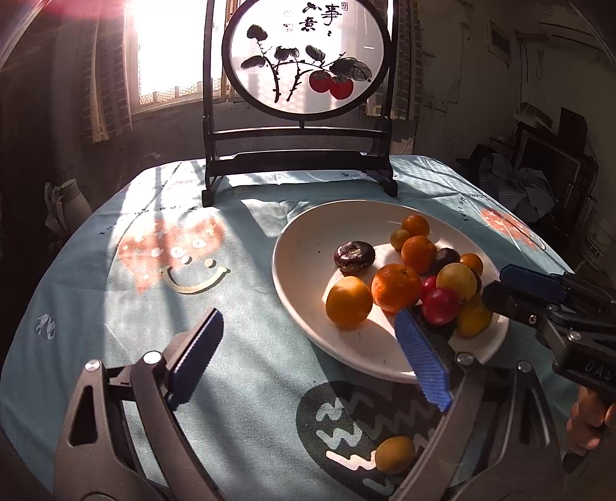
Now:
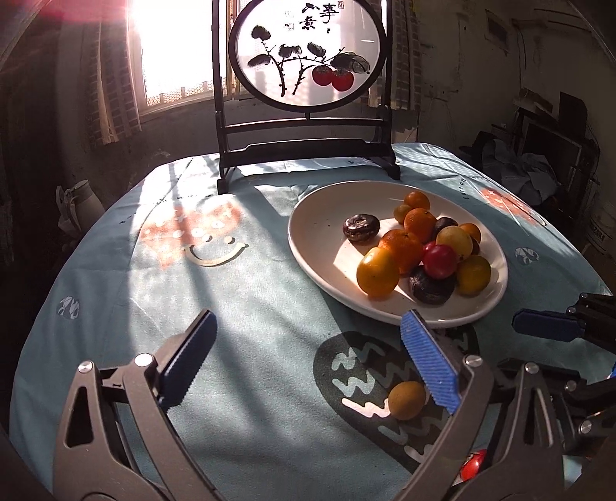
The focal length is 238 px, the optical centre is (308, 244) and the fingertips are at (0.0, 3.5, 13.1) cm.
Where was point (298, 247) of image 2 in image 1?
[281, 280]
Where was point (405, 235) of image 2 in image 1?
[403, 272]
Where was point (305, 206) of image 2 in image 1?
[294, 228]
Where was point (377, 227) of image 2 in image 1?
[371, 258]
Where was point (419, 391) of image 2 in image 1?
[409, 448]
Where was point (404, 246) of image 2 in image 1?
[402, 285]
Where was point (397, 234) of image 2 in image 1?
[394, 270]
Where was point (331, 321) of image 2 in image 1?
[317, 368]
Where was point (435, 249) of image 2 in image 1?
[436, 292]
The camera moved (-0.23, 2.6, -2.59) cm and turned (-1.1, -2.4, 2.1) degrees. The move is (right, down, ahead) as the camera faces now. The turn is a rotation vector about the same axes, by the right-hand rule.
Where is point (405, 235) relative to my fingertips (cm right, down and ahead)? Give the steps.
Match in image 1: (403, 272)
Lens distortion: too large to triangulate
Depth by eye ≈ 21.4 cm
Right of the camera ≈ 9.3 cm
Down from the camera ≈ -0.9 cm
From the fingertips = (right, down, depth) − fingertips = (9.3, -0.9, 21.4) − (0.0, 3.5, 13.1) = (9.3, -4.4, 8.3) cm
Would the fingertips close on that exact spot? no
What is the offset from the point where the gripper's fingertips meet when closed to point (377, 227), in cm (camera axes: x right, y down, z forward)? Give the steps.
Match in image 1: (371, 258)
Lens distortion: small
With the camera's turn undone = (371, 258) rotated by (1.1, 2.4, -2.1) degrees = (382, 251)
Parallax in y = 251 − 227 = 24 px
Pixels from centre = 251 − 244 = 7 px
Depth = (focal length × move down − pixels from centre × move ahead) / parallax = (238 × 2.6 − 7 × (-2.59)) / 24 = (618.8 − (-18.13)) / 24 = 636.93 / 24 = 26.5 cm
Right of the camera ≈ 8.0 cm
Down from the camera ≈ -2.0 cm
From the fingertips = (right, down, depth) − fingertips = (8.0, -2.0, 26.5) − (0.0, 3.5, 13.1) = (8.0, -5.5, 13.4) cm
Would the fingertips close on that exact spot? no
